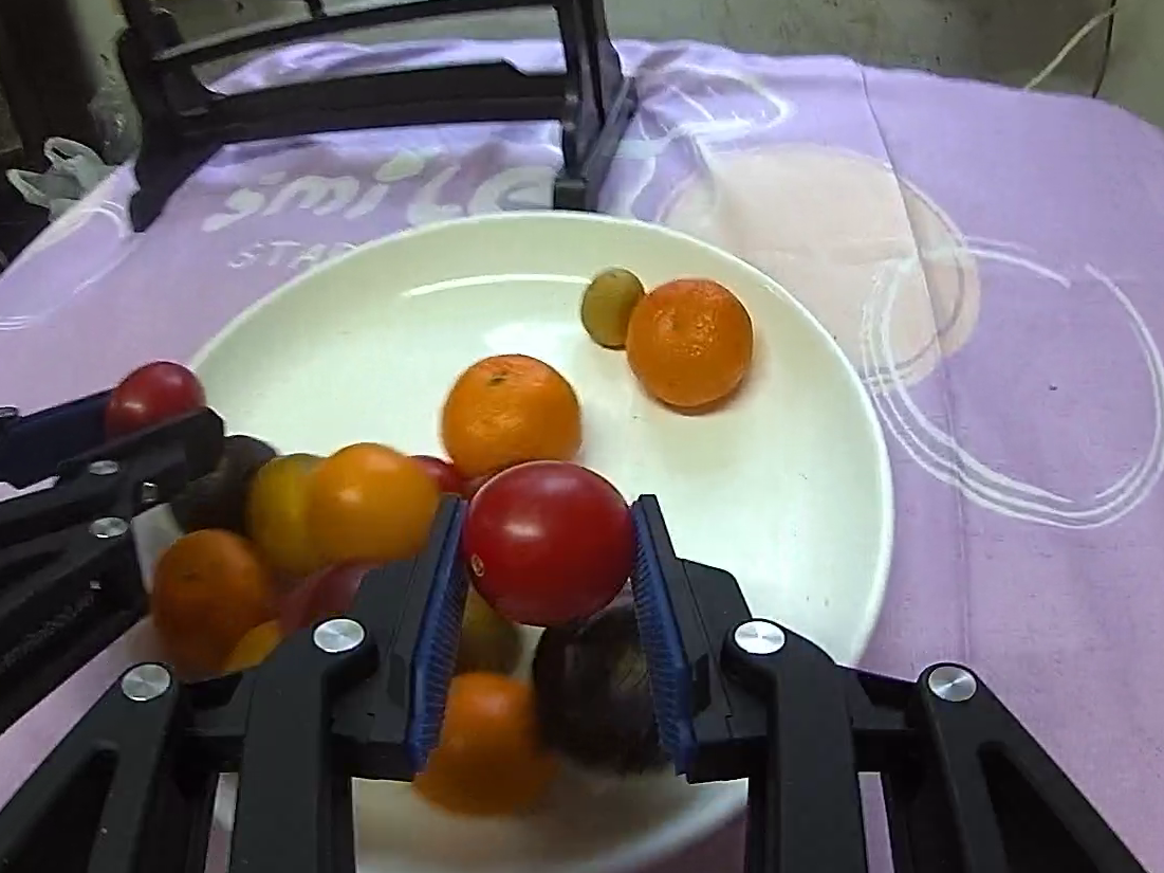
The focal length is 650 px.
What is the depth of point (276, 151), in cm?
44.6
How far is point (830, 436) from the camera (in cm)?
18.9
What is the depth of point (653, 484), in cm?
20.7
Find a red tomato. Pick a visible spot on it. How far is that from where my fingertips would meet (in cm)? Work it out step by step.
Where the fingertips would meet: at (556, 528), depth ≈ 12.9 cm
Red tomato: at (549, 538), depth ≈ 10.4 cm
Ahead = object depth − fingertip depth = 10.4 − 12.9 = -2.5 cm
Right of the fingertips ≈ -0.1 cm
Down from the fingertips ≈ -0.6 cm
Distance = √(ahead² + right² + down²) = √((-2.5)² + (-0.1)² + (-0.6)²) = 2.6 cm
